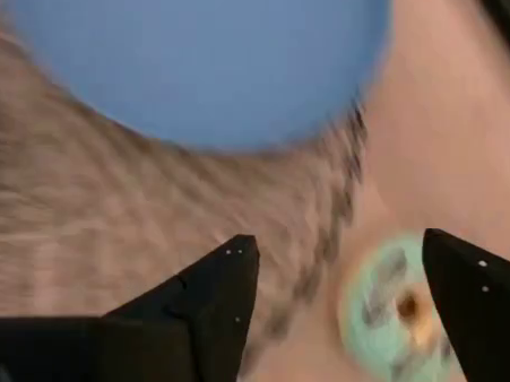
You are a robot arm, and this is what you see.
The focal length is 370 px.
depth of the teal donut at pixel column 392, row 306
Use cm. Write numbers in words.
Nineteen centimetres.
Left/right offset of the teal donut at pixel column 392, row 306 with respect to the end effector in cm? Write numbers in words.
Right three centimetres.
